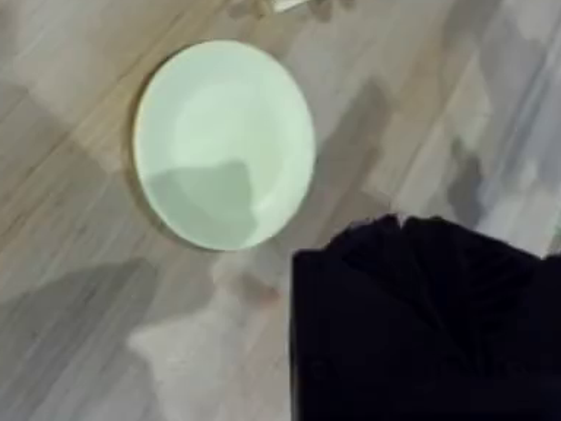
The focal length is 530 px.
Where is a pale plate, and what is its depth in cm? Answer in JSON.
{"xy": [225, 142], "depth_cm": 29.6}
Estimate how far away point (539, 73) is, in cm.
50.4
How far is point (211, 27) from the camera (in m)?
0.292
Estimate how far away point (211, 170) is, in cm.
29.1
